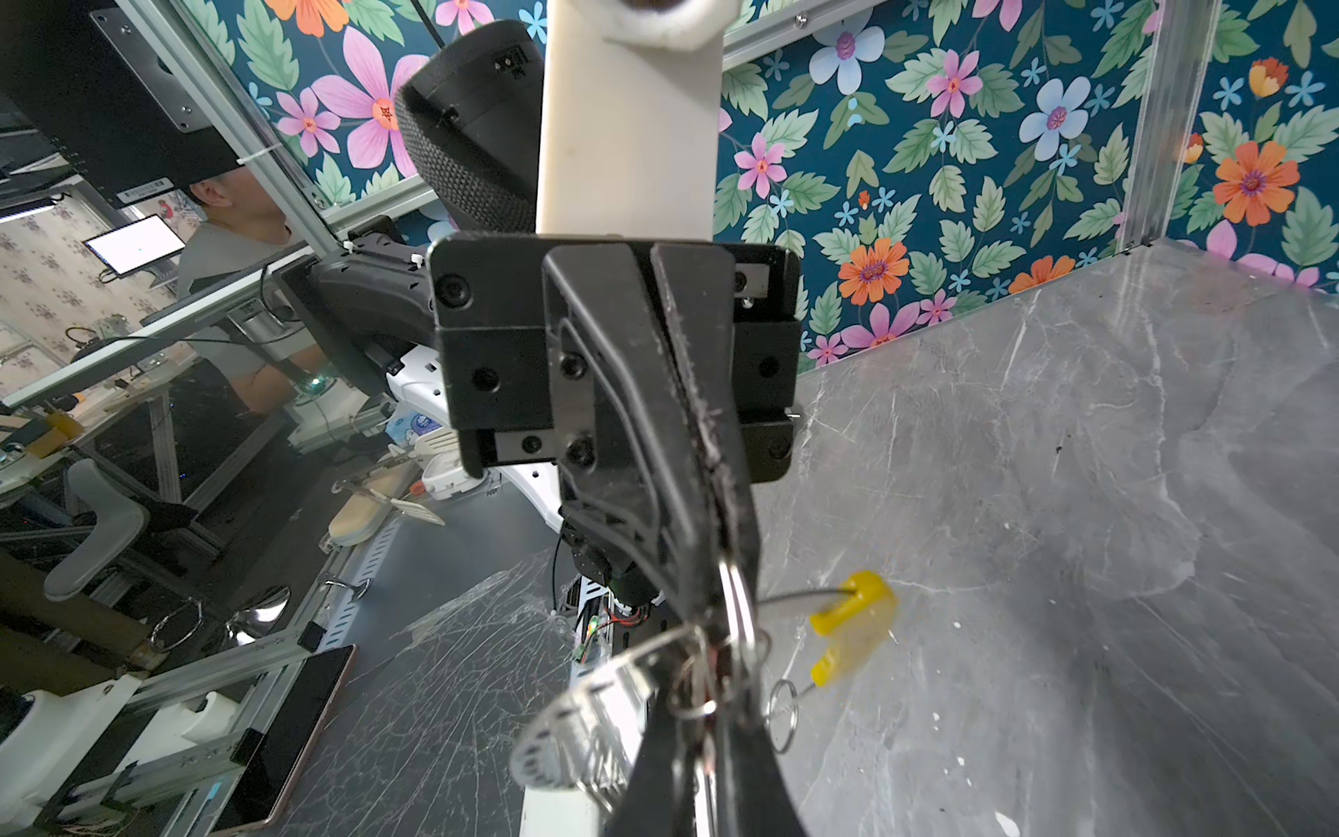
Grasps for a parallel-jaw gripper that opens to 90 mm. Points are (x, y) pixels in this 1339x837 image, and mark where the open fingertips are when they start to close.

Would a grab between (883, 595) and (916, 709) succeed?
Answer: No

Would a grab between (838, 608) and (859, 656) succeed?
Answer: No

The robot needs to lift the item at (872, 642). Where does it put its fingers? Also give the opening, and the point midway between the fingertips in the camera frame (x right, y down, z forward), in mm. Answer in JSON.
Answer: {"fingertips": [[803, 663], [911, 635]], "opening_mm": 90, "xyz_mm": [127, 190, 387]}

